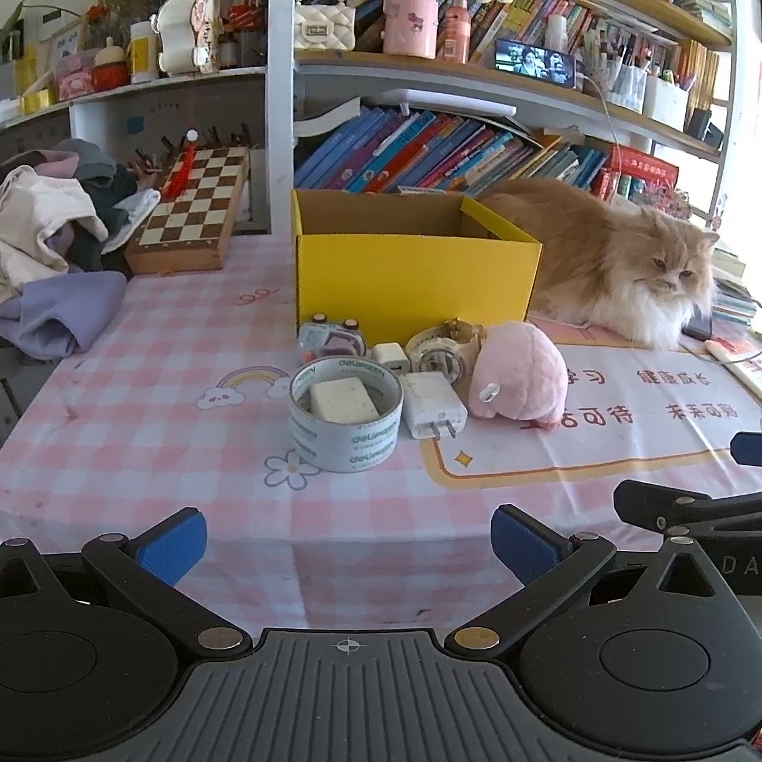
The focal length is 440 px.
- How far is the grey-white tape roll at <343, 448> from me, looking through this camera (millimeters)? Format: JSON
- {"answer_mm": 290}
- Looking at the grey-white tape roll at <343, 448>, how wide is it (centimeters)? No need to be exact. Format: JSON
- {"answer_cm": 7}
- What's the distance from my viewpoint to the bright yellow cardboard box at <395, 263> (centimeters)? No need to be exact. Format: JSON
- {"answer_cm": 37}
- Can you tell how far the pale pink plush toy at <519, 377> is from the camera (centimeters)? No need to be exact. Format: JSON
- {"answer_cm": 31}
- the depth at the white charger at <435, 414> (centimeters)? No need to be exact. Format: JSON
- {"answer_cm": 32}
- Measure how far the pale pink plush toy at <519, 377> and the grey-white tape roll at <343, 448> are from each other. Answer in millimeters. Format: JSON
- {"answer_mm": 140}
